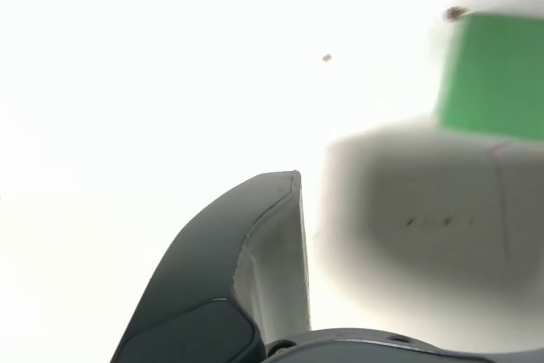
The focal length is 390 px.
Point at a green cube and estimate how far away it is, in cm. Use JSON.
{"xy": [515, 76], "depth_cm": 13.6}
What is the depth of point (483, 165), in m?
0.188
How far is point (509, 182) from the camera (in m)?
0.188
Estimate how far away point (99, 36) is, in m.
0.213
